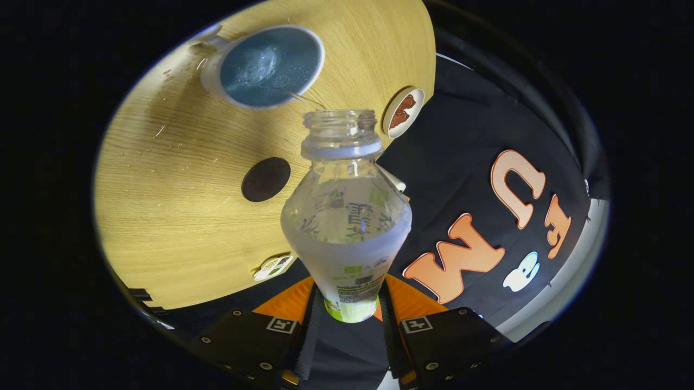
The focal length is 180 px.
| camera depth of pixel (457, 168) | 59.6 centimeters. |
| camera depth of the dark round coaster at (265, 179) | 25.8 centimeters. |
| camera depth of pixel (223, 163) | 17.8 centimeters. |
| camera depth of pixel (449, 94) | 62.0 centimeters. |
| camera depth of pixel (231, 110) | 13.9 centimeters. |
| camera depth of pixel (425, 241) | 60.1 centimeters. |
